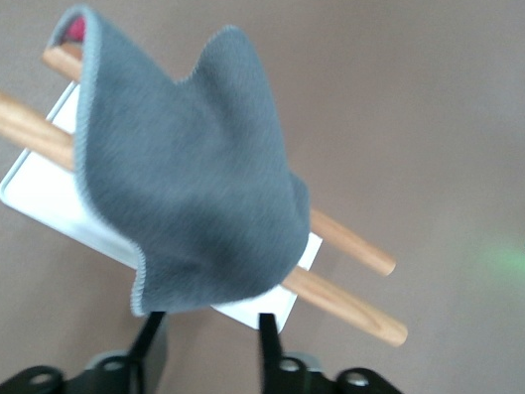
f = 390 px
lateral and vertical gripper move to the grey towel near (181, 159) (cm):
left 0.9, then up 7.5
